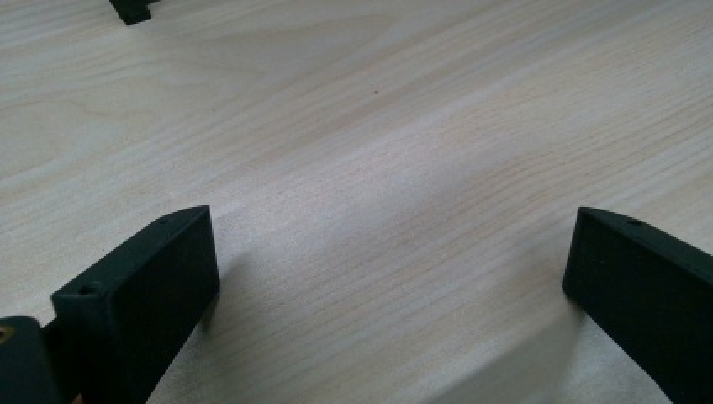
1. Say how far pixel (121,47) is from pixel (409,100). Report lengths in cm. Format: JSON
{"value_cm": 11.5}
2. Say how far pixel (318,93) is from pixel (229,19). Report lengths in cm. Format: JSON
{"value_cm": 5.7}
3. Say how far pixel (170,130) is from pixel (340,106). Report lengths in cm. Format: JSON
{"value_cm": 6.0}
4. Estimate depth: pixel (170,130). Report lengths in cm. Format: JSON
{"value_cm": 12.6}
